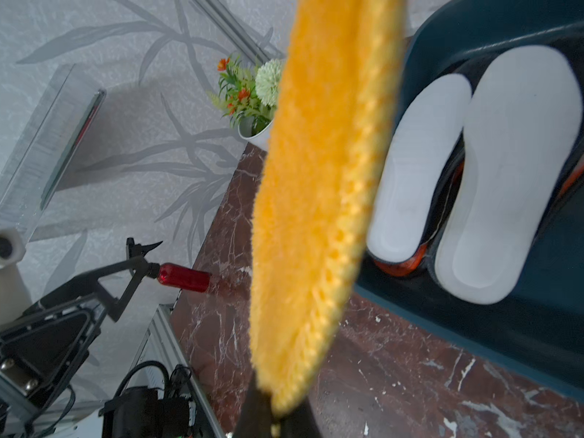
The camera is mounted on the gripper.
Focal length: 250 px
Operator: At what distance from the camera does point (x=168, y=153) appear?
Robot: approximately 61.8 cm
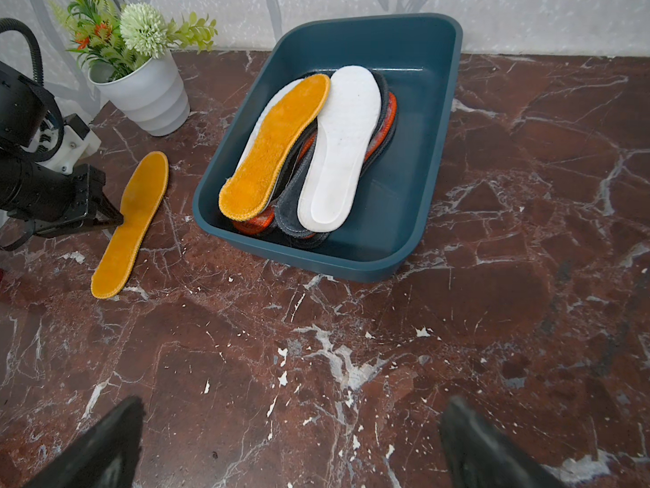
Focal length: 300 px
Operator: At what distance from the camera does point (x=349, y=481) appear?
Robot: approximately 25.7 cm
